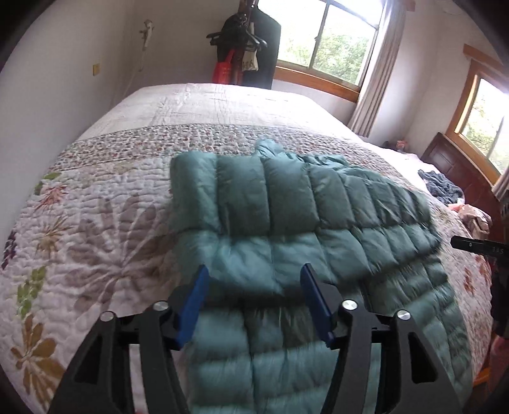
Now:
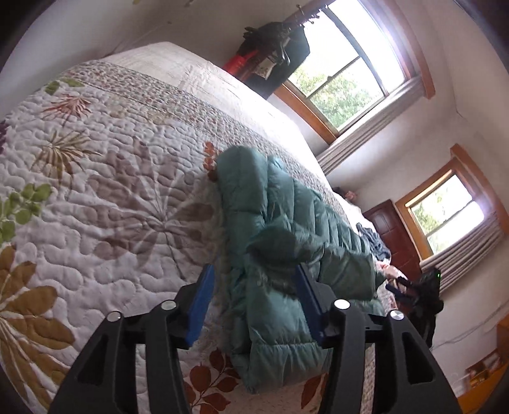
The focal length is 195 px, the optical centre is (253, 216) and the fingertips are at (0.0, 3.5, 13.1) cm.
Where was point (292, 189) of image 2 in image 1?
[259, 175]
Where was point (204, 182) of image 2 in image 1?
[169, 210]
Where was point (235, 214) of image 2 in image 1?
[179, 238]
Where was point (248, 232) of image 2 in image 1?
[193, 255]
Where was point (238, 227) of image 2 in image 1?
[182, 251]
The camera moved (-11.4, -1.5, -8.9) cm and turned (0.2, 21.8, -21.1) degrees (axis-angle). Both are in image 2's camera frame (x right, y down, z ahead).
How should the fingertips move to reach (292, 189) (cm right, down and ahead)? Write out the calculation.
Match in image 1: (259, 175)
Lens distortion: small
Corrected for the turn = (259, 175) rotated by (-0.2, -21.8, 21.1) degrees = (199, 165)
Shift in x = 199 - 292 = -93 px
Pixels from centre = 199 - 253 = -54 px
Depth = (focal length · move right - pixels from centre · move ahead) / shift = (195 · (-11.4) - (-54) · (-8.9)) / (-93) = (-2223 - 480.6) / (-93) = -2703.6 / (-93) = 29.1 cm
Right of the camera ≈ 6.0 cm
Down from the camera ≈ -4.2 cm
From the fingertips = (right, down, depth) - fingertips = (6.0, -4.2, 29.1) - (0.0, 3.5, 13.1) = (6.0, -7.7, 16.0) cm
Between the fingers? no
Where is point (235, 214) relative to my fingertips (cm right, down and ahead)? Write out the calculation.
Match in image 1: (179, 238)
Lens distortion: small
Corrected for the turn = (179, 238) rotated by (-0.2, -21.8, 21.1) degrees = (71, 193)
Shift in x = 71 - 235 = -164 px
Pixels from centre = 71 - 253 = -182 px
Depth = (focal length · move right - pixels from centre · move ahead) / shift = (195 · (-11.4) - (-182) · (-8.9)) / (-164) = (-2223 - 1619.8) / (-164) = -3842.8 / (-164) = 23.4 cm
Right of the camera = (x - centre x) · depth / focal length = (235 - 253) · 23.4 / 195 = -2.2 cm
Down from the camera = (y - centre y) · depth / focal length = (214 - 216) · 23.4 / 195 = -0.2 cm
From the fingertips = (right, down, depth) - fingertips = (-2.2, -0.2, 23.4) - (0.0, 3.5, 13.1) = (-2.2, -3.7, 10.3) cm
Between the fingers? no
